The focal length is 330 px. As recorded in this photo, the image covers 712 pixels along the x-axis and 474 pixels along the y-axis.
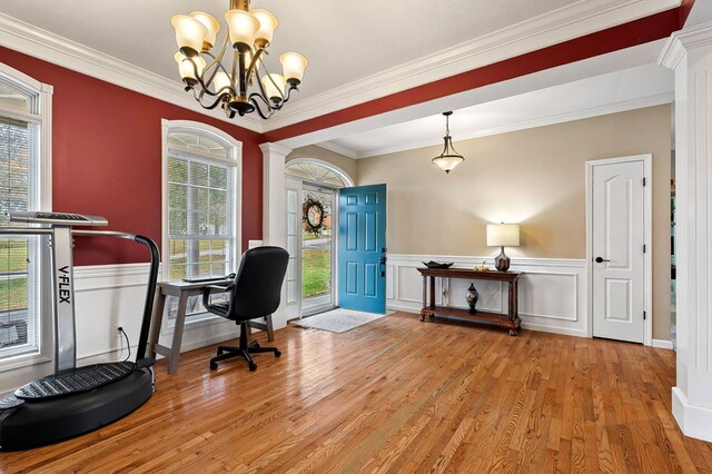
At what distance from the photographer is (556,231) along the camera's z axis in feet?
13.8

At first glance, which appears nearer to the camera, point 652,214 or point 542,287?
point 652,214

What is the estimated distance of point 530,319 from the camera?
439 cm

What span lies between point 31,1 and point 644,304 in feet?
19.6

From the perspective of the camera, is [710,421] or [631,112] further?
[631,112]

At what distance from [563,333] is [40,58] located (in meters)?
5.84

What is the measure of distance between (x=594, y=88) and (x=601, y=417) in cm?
314

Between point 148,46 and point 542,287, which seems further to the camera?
point 542,287

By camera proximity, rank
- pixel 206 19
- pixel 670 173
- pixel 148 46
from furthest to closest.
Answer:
pixel 670 173
pixel 148 46
pixel 206 19

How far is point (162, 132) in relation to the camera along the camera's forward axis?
328 centimetres

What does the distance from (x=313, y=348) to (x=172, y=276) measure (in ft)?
5.35

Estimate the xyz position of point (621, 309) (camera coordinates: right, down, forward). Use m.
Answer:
(3.03, 0.83, 3.82)

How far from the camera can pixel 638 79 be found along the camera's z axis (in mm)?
3275

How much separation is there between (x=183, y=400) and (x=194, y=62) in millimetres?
2257

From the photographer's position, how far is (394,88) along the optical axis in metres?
3.10

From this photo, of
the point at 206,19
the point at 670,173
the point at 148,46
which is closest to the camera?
the point at 206,19

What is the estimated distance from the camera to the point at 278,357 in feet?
10.8

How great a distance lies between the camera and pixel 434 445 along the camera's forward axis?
191 centimetres

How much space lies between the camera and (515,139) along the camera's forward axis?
451 centimetres

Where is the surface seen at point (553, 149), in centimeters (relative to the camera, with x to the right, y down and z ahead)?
(251, -111, 425)

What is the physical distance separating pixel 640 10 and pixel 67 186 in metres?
4.25

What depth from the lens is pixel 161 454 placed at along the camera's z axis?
5.96ft

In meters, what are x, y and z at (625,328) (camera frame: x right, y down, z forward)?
(3.06, 1.04, 3.79)
